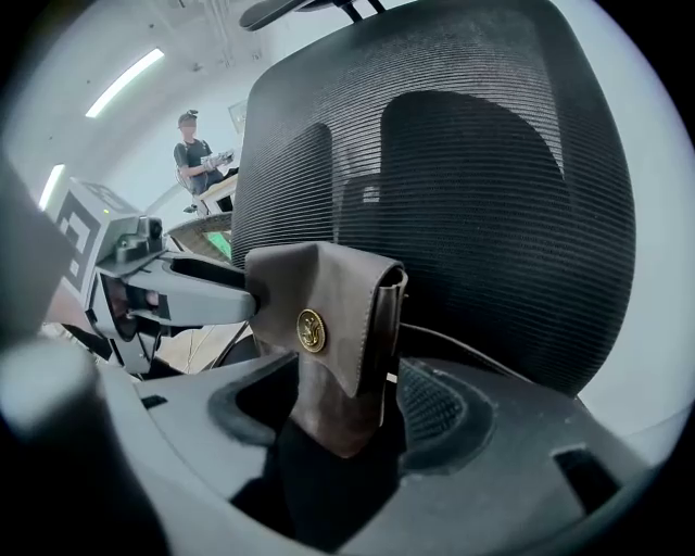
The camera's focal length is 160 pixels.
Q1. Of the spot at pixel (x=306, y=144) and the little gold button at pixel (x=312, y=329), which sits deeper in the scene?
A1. The spot at pixel (x=306, y=144)

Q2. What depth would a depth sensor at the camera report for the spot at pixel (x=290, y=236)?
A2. 16.4 centimeters

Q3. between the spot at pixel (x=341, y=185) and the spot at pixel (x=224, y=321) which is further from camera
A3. The spot at pixel (x=341, y=185)

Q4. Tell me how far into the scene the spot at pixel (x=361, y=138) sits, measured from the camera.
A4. 11.2 centimeters

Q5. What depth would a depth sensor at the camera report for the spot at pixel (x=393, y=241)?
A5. 11.4 centimeters

